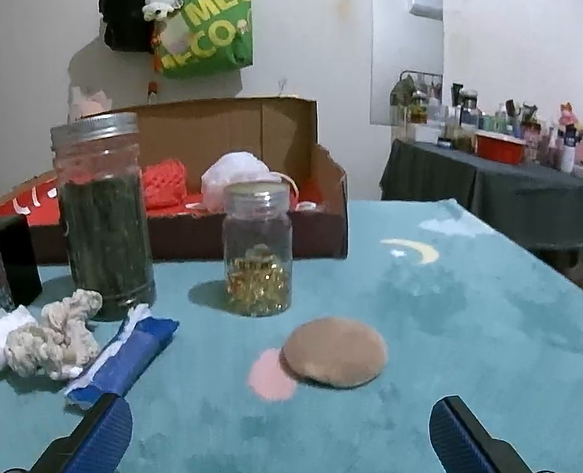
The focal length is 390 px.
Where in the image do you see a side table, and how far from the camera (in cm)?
(563, 199), 82.0 cm

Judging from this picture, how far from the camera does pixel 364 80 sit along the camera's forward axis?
1368 mm

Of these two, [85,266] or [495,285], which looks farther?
[495,285]

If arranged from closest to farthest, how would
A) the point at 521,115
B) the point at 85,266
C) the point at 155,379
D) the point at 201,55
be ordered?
the point at 155,379 → the point at 85,266 → the point at 201,55 → the point at 521,115

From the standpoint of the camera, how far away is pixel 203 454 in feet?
0.425

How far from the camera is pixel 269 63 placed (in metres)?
1.338

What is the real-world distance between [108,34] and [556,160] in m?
1.667

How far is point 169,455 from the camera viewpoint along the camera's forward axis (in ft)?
0.419

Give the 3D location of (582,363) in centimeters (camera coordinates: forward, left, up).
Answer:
(17.6, -17.9, -6.9)

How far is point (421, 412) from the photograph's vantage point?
15.2 cm

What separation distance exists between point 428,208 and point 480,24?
4.223ft

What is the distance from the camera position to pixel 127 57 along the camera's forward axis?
1.292m

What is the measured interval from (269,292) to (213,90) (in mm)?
1300

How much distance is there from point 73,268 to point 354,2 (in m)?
1.447

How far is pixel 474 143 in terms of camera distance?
1191 millimetres

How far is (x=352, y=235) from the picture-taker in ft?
1.292

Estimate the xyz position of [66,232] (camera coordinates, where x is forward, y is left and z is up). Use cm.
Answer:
(21.0, 13.8, 0.7)

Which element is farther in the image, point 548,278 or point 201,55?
point 201,55
